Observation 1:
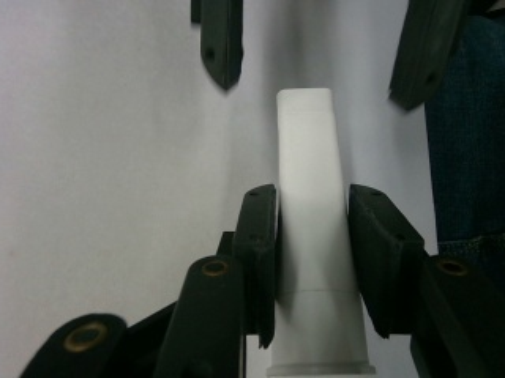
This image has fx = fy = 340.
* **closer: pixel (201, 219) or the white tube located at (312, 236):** white tube located at (312, 236)
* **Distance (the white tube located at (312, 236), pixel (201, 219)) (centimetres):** 8.6
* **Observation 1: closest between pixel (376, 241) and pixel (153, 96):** pixel (376, 241)
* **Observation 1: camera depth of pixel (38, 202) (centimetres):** 16.5
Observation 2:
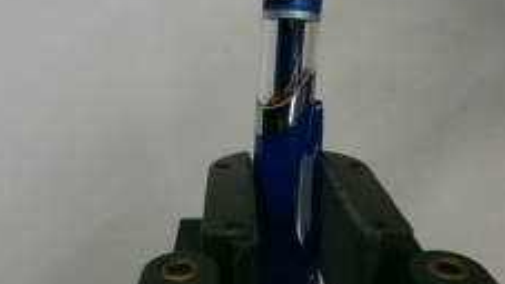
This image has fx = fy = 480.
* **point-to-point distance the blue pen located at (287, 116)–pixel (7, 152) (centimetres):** 14.1
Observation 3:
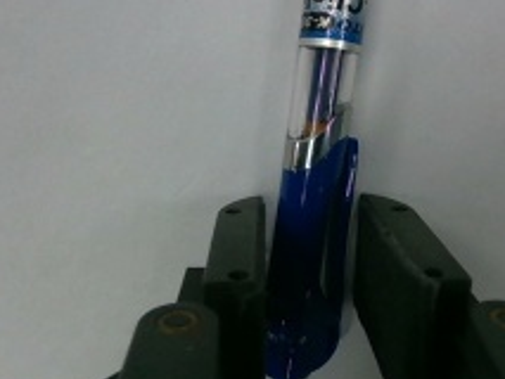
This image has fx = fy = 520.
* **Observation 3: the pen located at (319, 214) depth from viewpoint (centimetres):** 8.9
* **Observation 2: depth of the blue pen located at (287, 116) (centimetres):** 8.4
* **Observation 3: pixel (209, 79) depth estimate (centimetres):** 10.7
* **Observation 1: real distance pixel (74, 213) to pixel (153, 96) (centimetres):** 6.5
